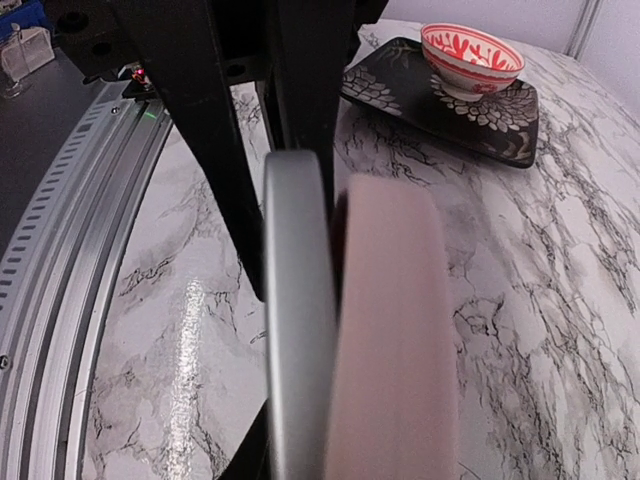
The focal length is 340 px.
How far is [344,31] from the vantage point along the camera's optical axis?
63mm

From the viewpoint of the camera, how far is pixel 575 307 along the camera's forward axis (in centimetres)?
19.3

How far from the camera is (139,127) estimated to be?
11.96 inches

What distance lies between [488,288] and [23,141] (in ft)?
1.629

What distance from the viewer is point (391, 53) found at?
14.32 inches

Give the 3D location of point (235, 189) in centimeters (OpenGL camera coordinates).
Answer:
(-1.6, 1.0, -6.9)

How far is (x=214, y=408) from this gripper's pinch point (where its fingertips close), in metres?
0.091

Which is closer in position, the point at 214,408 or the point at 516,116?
the point at 214,408

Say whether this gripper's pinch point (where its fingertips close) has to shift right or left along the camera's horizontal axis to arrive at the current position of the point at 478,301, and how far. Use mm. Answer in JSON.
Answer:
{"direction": "right", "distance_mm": 104}

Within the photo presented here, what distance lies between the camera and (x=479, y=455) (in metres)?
0.143

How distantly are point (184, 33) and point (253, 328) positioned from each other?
0.523 feet

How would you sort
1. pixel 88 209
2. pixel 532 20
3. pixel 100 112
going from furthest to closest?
1. pixel 532 20
2. pixel 100 112
3. pixel 88 209

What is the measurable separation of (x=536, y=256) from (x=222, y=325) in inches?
8.77

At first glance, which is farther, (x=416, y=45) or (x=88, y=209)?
(x=416, y=45)

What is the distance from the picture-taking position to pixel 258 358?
6.94 inches

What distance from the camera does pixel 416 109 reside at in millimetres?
306

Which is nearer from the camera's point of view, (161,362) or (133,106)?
(161,362)

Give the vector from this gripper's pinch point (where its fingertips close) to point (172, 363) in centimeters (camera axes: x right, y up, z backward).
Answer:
(-7.8, -1.8, -7.8)

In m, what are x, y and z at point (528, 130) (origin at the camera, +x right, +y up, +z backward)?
(0.211, 0.104, -0.279)

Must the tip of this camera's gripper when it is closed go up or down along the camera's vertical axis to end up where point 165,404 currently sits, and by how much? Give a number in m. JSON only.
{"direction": "down", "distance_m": 0.037}

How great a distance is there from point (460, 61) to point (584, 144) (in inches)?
8.05

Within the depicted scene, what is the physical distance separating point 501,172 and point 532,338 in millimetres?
154

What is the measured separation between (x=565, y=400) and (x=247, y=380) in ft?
0.628

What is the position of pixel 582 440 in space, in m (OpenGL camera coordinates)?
(0.164, -0.123, -0.139)

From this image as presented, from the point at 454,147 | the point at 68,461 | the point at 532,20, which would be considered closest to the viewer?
the point at 68,461

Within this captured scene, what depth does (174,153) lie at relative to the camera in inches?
10.81

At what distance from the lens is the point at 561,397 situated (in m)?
0.157
